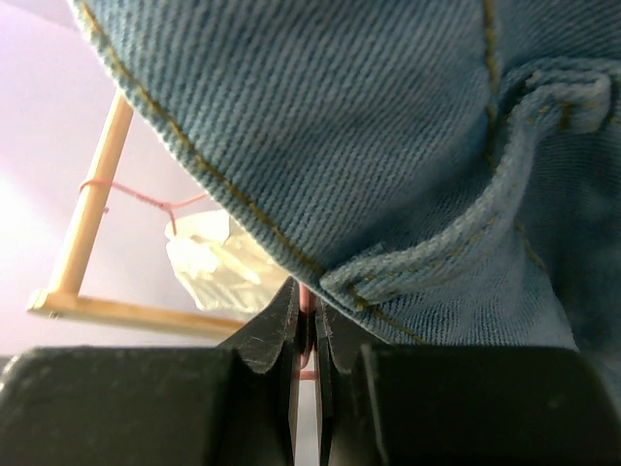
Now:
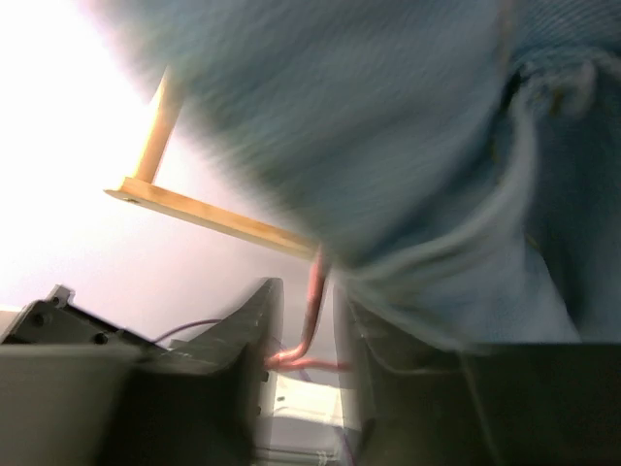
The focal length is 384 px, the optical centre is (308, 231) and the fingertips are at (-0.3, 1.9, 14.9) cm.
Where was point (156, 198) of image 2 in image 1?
[82, 307]
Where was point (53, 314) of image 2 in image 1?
out of view
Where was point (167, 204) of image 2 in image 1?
[93, 311]
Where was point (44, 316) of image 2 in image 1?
out of view
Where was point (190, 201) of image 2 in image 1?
[117, 305]
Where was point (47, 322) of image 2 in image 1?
out of view
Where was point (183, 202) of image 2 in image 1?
[110, 307]
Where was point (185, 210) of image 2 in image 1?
[113, 313]
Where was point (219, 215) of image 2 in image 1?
[148, 312]
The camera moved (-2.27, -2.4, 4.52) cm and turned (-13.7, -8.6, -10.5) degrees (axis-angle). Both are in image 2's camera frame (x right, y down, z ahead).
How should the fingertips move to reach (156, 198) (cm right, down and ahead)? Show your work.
Same point in image 1: (82, 307)
Lens distortion: small, but the shift is too small to rely on once the turn is undone
Estimated depth ≈ 37.1 cm
Right of the camera = (x - centre x) × depth / focal length = (156 - 308) × 37.1 / 384 = -14.7 cm
Down from the camera = (y - centre y) × depth / focal length = (198 - 231) × 37.1 / 384 = -3.2 cm
Offset = (right, down, depth) - fingertips = (-14.7, -3.2, 37.1) - (-0.3, 1.9, 14.9) = (-14.4, -5.1, 22.2) cm
Between the fingers? no
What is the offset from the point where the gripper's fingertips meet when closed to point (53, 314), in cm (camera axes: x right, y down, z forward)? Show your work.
Same point in image 1: out of view, so can't triangulate
Estimated depth ≈ 20.6 cm
Right of the camera ≈ -13.9 cm
Down from the camera ≈ 4.5 cm
Offset = (right, down, depth) - fingertips = (-13.9, 4.5, 20.6) - (-0.3, 1.9, 14.9) = (-13.6, 2.6, 5.7) cm
Between the fingers? no
